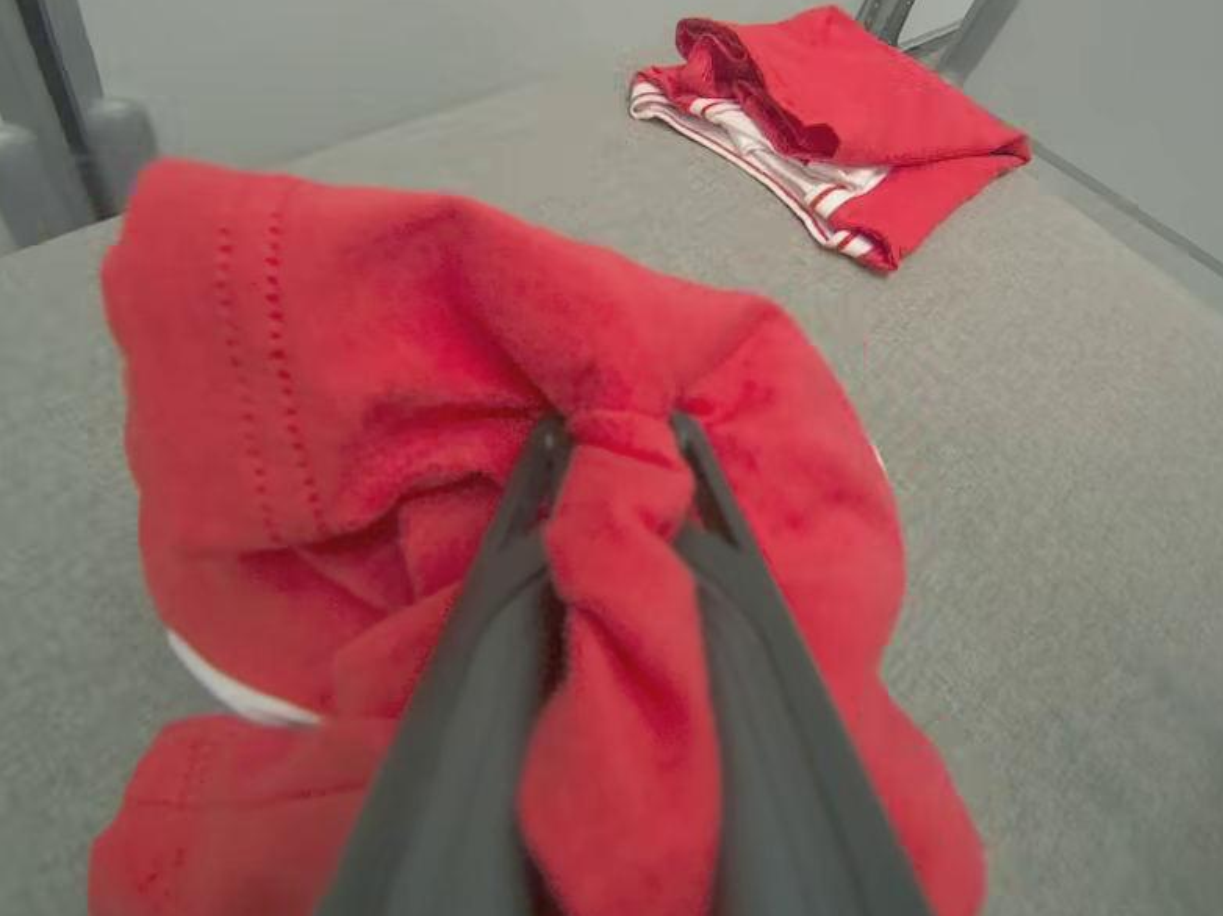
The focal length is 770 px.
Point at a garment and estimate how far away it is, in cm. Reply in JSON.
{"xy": [843, 124], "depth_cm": 38.9}
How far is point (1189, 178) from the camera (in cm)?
104.1
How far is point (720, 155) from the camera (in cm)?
41.0
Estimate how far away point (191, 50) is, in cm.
52.9
